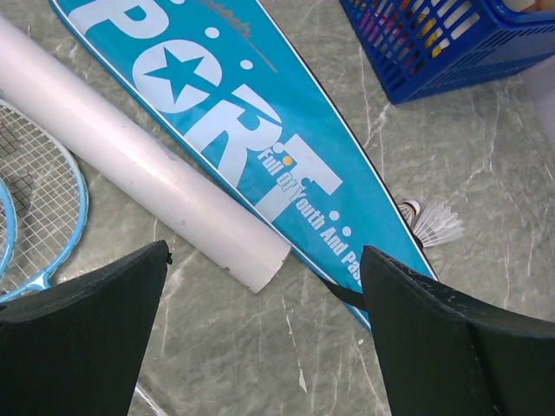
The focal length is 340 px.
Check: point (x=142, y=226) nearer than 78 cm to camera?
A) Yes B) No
A)
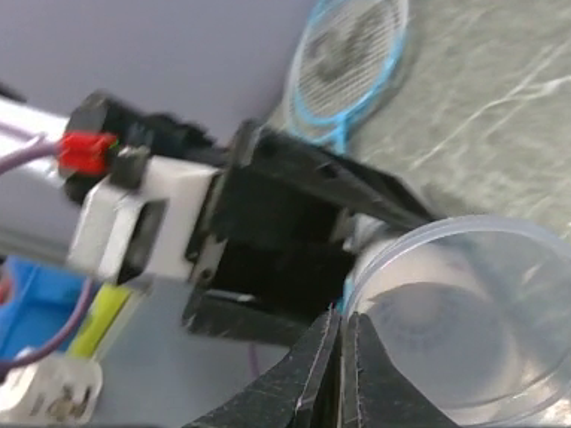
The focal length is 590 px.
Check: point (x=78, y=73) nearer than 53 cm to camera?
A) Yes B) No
B)
